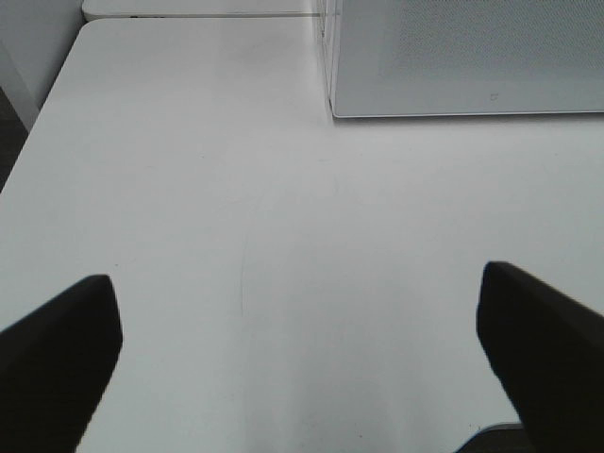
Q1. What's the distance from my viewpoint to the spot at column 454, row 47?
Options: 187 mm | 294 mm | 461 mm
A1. 461 mm

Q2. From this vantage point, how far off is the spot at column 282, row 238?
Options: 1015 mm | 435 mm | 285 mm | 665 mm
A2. 435 mm

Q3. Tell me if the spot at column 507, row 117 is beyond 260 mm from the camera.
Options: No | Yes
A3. Yes

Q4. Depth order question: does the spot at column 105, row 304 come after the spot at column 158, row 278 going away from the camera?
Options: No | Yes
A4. No

